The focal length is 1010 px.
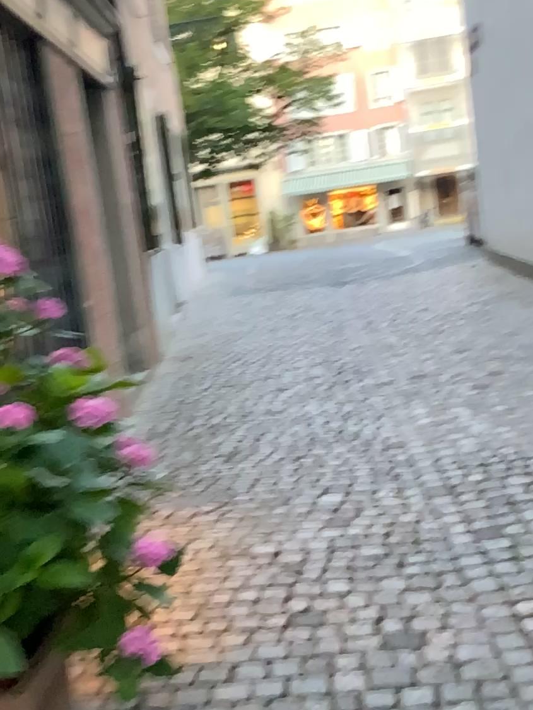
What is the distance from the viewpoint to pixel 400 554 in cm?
353

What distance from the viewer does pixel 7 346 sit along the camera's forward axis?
2245mm

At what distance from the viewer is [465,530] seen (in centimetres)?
366

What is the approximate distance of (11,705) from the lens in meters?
2.05

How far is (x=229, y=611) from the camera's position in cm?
323

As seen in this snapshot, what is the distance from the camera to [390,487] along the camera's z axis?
4230 millimetres

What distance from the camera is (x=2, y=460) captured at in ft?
6.50

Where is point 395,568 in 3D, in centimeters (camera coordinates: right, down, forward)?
(43, 72, 341)

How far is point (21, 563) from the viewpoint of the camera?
1980 millimetres

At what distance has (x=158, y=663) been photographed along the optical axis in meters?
2.90
